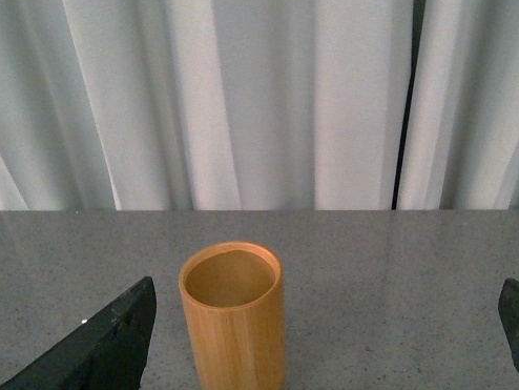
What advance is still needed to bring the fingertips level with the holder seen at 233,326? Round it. 14cm
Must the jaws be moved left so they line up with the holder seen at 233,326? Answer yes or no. Yes
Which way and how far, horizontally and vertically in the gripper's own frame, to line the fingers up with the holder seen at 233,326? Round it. Left by 5cm / down by 16cm
